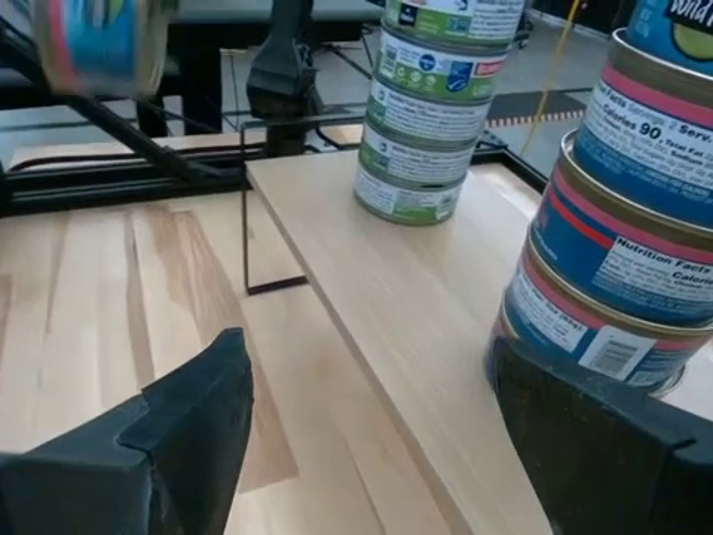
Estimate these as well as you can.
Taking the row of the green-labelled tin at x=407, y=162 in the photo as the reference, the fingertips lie below it.
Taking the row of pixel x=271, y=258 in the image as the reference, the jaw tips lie below it.
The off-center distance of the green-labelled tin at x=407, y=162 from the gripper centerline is 1.6 inches to the right.
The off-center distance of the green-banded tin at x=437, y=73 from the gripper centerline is 2.0 inches to the right.
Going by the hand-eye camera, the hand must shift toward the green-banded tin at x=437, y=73 up.
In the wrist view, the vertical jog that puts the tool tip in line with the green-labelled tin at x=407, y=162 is 0.3 inches up.
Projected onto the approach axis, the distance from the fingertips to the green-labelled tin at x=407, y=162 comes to 9.5 inches.
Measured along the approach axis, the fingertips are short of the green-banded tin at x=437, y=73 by 8.7 inches.
